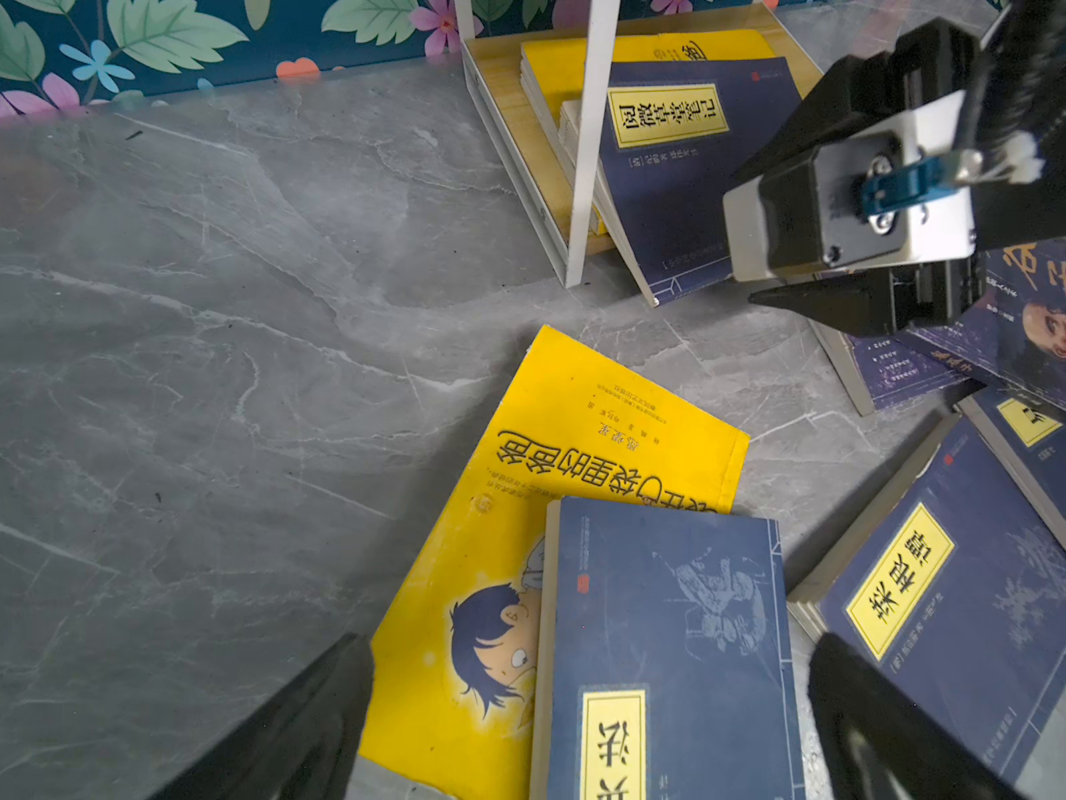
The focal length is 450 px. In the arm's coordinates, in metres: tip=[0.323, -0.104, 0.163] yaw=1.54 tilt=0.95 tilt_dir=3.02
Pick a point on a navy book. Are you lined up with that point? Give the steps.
Navy book: at (665, 698)
Going straight down, the gripper lands at: (559, 658)
Gap right in the image ≈ 0.050 m
Gap up in the image ≈ -0.016 m
Image right, in the arm's axes = (cos(yaw), sin(yaw)) = (cos(1.54), sin(1.54)) = (0.031, 1.000)
Image up, in the arm's axes = (-sin(yaw), cos(yaw)) = (-1.000, 0.031)
Move = gap right · image right + gap up · image up = 0.050 · (0.031, 1.000) + (-0.016) · (-1.000, 0.031) = (0.018, 0.050) m
Goal = tip + move = (0.323, -0.104) + (0.018, 0.050) = (0.341, -0.054) m
Length of the move = √(0.018² + 0.050²) = 0.053 m
Lined up (within 0.02 m)? 0.053 ≥ 0.02, so no
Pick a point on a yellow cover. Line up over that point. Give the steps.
Yellow cover: at (585, 435)
Going straight down, the gripper lands at: (559, 658)
Gap right in the image ≈ 0.014 m
Gap up in the image ≈ 0.104 m
Image right, in the arm's axes = (cos(yaw), sin(yaw)) = (cos(1.54), sin(1.54)) = (0.031, 1.000)
Image up, in the arm's axes = (-sin(yaw), cos(yaw)) = (-1.000, 0.031)
Move = gap right · image right + gap up · image up = 0.014 · (0.031, 1.000) + 0.104 · (-1.000, 0.031) = (-0.104, 0.017) m
Goal = tip + move = (0.323, -0.104) + (-0.104, 0.017) = (0.219, -0.087) m
Length of the move = √((-0.104)² + 0.017²) = 0.105 m
Lined up before the move (within 0.02 m)? 0.105 ≥ 0.02, so no
